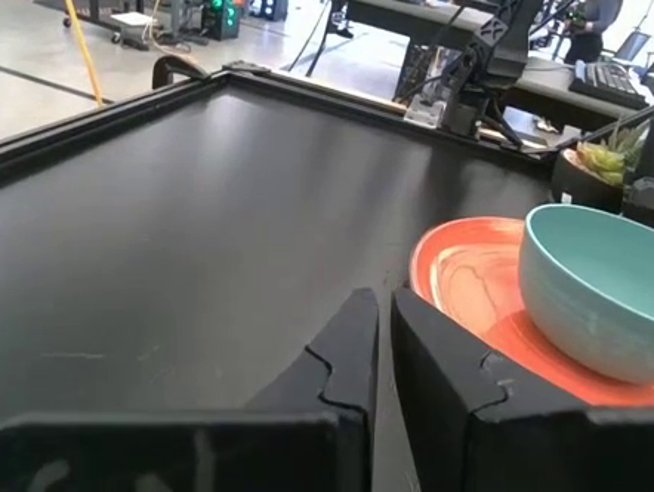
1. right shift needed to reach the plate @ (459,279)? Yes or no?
yes
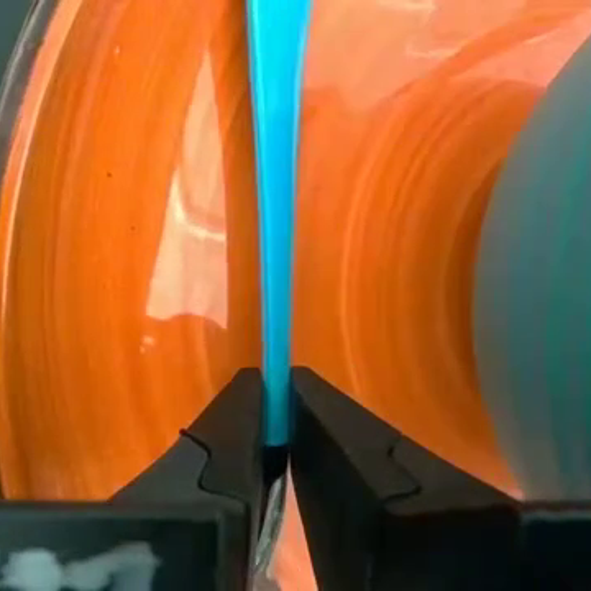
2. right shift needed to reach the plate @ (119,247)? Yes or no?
no
